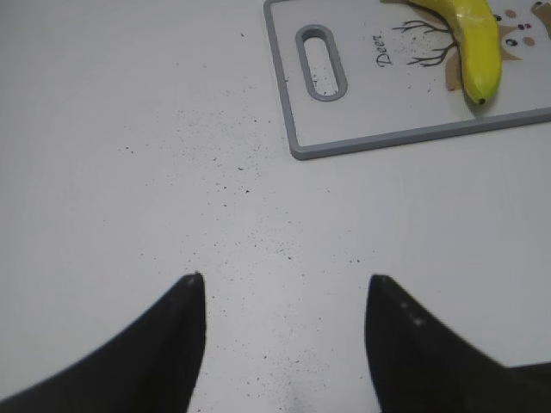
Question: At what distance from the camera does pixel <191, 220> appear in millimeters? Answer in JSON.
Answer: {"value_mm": 367}

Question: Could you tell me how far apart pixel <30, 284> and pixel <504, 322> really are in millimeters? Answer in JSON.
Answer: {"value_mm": 368}

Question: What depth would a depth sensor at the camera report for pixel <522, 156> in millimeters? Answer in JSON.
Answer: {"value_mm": 374}

